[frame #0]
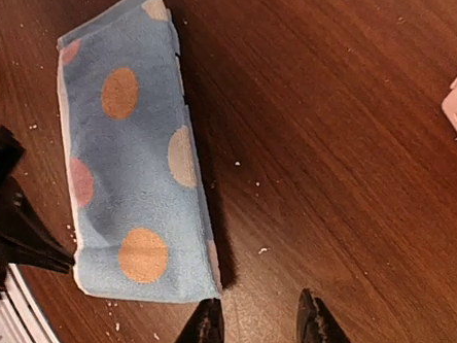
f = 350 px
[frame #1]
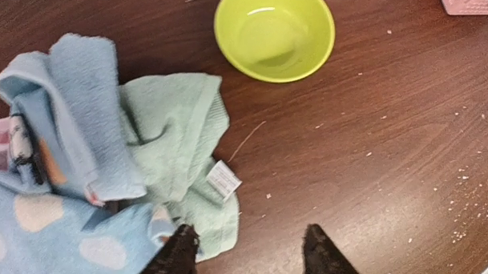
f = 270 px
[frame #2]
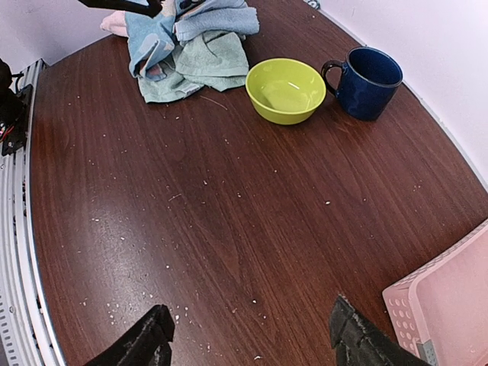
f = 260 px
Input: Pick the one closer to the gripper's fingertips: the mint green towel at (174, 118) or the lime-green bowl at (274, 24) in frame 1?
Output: the mint green towel
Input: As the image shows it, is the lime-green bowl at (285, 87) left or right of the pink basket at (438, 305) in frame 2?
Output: left
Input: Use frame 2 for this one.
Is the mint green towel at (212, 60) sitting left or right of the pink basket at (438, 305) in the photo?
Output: left
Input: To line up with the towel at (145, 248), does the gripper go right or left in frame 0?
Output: left
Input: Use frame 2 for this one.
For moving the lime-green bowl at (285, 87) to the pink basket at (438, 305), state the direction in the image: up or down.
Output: down
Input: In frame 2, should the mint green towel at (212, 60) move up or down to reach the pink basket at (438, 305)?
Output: down
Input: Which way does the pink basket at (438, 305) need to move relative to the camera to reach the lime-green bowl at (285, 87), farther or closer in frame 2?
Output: farther
